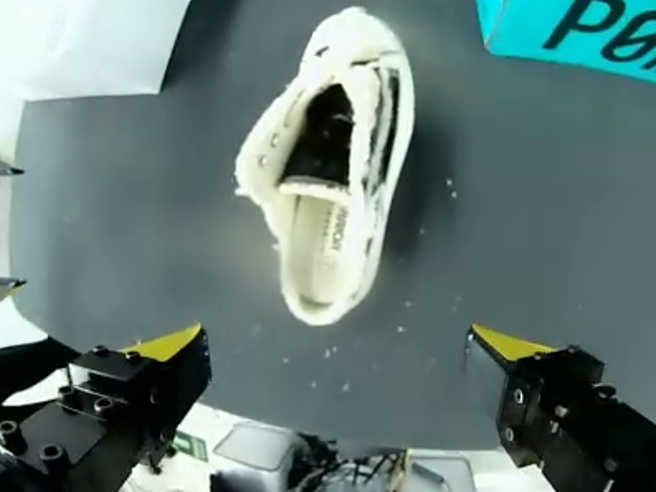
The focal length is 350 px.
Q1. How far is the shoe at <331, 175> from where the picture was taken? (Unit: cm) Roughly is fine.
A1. 24 cm.

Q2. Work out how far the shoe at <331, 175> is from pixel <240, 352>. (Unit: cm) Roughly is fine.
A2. 21 cm.

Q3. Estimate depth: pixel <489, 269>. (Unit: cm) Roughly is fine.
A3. 28 cm.

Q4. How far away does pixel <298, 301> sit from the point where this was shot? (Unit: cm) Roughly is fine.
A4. 28 cm.

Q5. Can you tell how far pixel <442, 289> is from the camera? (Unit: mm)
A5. 295 mm.

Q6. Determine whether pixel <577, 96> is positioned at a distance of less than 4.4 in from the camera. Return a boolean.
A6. False

